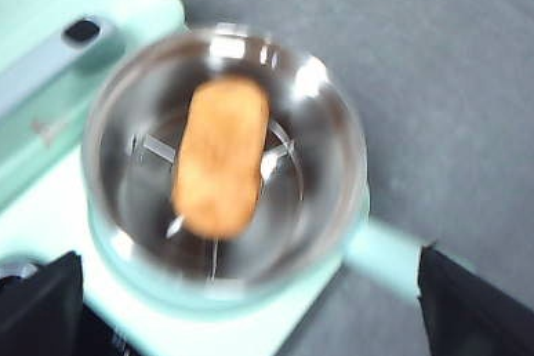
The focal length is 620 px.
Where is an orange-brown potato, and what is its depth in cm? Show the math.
Position in the image: (217, 184)
Edges: (208, 238), (233, 76)
Span in pixels = sqrt((233 - 208)^2 + (238 - 76)^2) = 164 px
True span: about 9.4 cm
Distance = focal length * true span / span in pixels = 620 * 9.4 / 164 = 35.5 cm
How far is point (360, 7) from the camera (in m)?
0.568
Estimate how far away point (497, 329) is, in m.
0.089
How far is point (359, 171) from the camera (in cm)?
33.6
